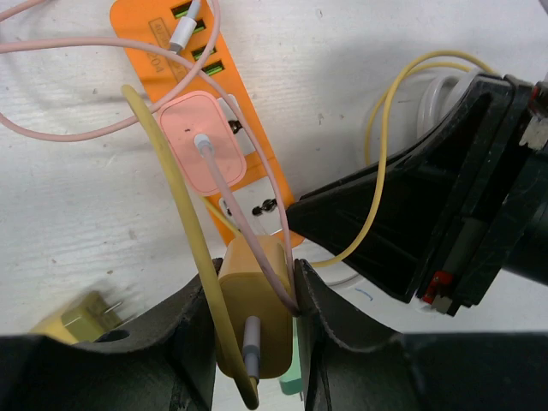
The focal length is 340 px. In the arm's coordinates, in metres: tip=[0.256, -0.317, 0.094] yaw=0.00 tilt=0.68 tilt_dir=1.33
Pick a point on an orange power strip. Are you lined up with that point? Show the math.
Orange power strip: pixel (143, 20)
Spot straight below the gripper: (261, 263)
Error right in the image: about -0.052 m
Error up in the image: about 0.114 m
Image right, in the arm's axes = (cos(yaw), sin(yaw)) = (cos(0.00), sin(0.00)) = (1.000, 0.000)
Image up, in the arm's axes = (-sin(yaw), cos(yaw)) = (0.000, 1.000)
Move = error right * image right + error up * image up = -0.052 * (1.000, 0.000) + 0.114 * (0.000, 1.000) = (-0.052, 0.114) m
Target = tip + move = (0.256, -0.317) + (-0.052, 0.114) = (0.204, -0.203) m
Distance to move = sqrt((-0.052)^2 + 0.114^2) = 0.125 m
Lined up (within 0.02 m)? 0.125 >= 0.02, so no
